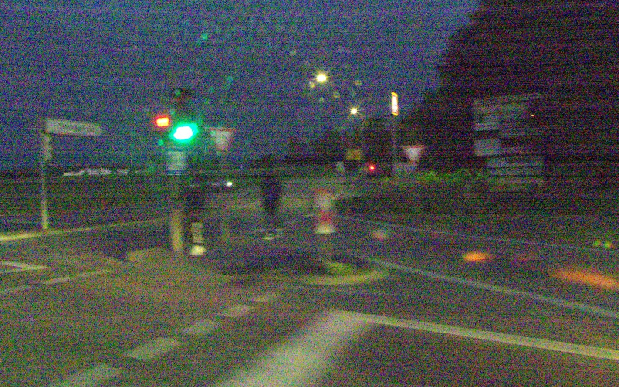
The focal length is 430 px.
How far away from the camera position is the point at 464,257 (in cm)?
894

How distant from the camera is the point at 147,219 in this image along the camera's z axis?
1710cm

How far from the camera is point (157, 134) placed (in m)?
8.95

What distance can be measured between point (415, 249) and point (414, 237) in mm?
2024

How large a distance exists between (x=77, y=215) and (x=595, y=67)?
26091 millimetres

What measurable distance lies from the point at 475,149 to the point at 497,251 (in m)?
18.7

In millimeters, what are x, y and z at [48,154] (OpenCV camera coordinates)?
(-9067, -1283, 14088)

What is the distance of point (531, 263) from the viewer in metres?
8.21

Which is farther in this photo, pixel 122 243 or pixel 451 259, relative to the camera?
pixel 122 243

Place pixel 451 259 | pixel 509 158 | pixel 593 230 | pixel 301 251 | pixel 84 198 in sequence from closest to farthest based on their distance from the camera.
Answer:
pixel 451 259
pixel 301 251
pixel 593 230
pixel 509 158
pixel 84 198

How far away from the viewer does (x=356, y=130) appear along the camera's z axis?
53122mm

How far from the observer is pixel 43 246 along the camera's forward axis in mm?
10951

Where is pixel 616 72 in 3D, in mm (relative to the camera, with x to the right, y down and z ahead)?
(12787, -4919, 18992)

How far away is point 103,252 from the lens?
975cm

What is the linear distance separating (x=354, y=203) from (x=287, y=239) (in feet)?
40.6

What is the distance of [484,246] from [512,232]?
2.07 meters

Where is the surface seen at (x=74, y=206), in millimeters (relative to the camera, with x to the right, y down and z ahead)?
(-15816, 883, 27504)

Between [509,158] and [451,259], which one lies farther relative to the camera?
[509,158]

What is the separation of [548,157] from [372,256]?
1996cm

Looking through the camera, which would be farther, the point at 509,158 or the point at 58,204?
the point at 58,204

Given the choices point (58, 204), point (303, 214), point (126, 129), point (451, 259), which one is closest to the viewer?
point (451, 259)

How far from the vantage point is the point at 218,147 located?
433 inches

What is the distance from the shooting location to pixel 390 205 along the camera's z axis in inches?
813
